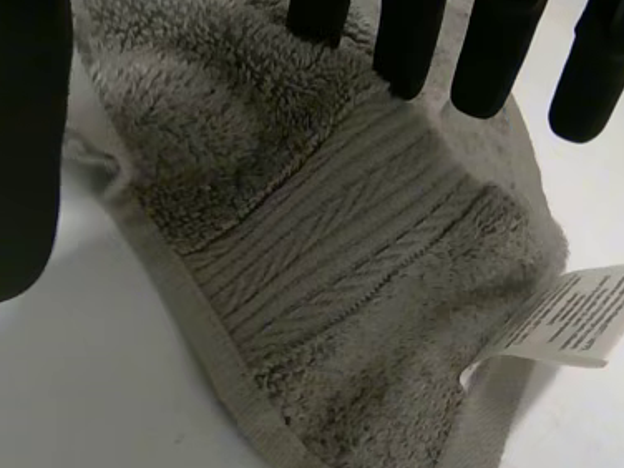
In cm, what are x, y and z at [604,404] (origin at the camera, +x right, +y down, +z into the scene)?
(9.7, 5.7, 21.5)

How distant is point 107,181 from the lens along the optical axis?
0.185 metres

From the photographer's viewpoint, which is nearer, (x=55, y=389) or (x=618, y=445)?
(x=55, y=389)

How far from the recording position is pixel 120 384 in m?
0.158

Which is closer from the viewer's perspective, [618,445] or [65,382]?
[65,382]

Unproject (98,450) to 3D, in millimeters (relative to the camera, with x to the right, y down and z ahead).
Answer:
(-49, 50, 148)

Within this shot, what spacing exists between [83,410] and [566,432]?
0.465 ft

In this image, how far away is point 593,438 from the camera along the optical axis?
202 mm

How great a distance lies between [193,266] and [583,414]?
13.2 cm

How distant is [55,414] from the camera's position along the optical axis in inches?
5.85

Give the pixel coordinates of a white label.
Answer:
(591, 312)

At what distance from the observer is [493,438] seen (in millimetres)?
185

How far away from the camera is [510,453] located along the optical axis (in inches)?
7.27

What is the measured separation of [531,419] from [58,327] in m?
0.138

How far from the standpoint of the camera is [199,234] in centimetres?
18.1

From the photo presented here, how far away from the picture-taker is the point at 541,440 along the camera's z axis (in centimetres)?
19.2

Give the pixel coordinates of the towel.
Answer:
[334, 284]
